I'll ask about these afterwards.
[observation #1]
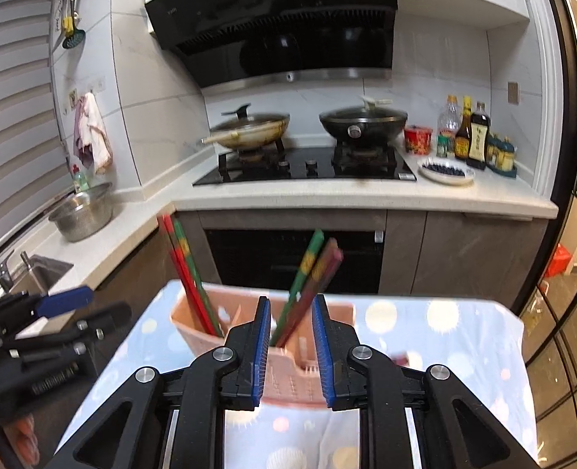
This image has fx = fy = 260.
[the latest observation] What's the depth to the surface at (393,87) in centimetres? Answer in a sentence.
From where the picture was taken, the surface at (393,87) is about 95.3 cm away.
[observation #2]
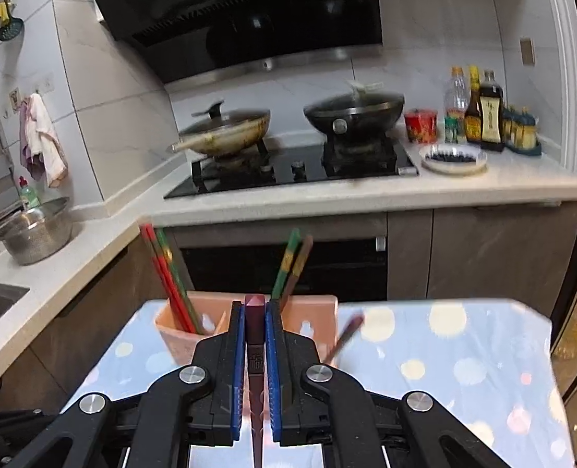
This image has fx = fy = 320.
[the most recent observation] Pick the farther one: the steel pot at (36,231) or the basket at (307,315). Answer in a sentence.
Comparing how far the steel pot at (36,231) and the basket at (307,315) are from the camera, the farther is the steel pot.
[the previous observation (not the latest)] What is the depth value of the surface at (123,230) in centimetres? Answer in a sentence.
The camera depth at the surface at (123,230) is 64.9 cm.
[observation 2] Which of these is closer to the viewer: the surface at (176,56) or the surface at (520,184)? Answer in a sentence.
In the comparison between the surface at (176,56) and the surface at (520,184), the closer to the camera is the surface at (520,184).
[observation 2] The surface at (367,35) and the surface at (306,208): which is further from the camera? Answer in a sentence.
Seen from the camera, of the surface at (367,35) and the surface at (306,208) the further one is the surface at (367,35).
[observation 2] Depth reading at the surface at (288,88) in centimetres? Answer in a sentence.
Measured from the camera, the surface at (288,88) is 119.4 cm away.
